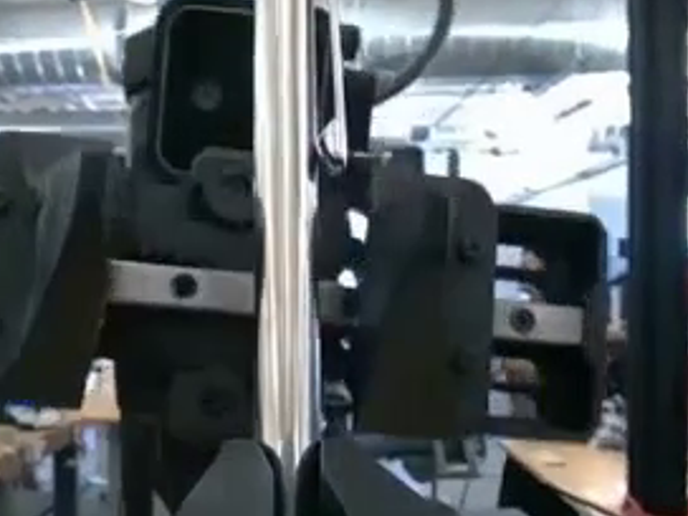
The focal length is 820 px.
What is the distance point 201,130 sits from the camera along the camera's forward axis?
0.223 meters

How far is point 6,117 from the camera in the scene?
4.955 meters

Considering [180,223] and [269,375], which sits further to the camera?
[180,223]

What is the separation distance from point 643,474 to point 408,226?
53.3 cm

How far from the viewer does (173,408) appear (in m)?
0.193

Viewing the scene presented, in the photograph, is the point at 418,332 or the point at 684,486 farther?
the point at 684,486

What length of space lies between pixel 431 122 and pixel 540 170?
28.57 inches

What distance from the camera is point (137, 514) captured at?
1202mm

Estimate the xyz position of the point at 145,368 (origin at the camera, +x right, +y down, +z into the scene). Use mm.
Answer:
(-48, 27, 193)

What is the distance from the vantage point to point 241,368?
194 mm

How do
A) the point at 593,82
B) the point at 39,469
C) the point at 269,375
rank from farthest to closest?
the point at 593,82 → the point at 39,469 → the point at 269,375

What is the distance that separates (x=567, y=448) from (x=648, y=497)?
9.870 feet

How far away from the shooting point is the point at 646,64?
2.178 ft

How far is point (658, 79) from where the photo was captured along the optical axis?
65.9cm

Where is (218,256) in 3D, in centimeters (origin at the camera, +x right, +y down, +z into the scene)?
(-3.1, 0.0, 19.8)

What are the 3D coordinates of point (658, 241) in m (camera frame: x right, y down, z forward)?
(0.230, -0.010, 0.650)

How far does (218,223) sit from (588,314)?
9.2cm

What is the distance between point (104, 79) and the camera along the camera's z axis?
4.749 m

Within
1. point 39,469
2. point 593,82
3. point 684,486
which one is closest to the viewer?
point 684,486

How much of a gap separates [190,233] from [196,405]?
0.042 m

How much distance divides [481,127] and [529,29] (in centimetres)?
78.4

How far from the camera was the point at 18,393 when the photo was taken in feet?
0.537

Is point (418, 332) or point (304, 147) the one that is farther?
point (418, 332)
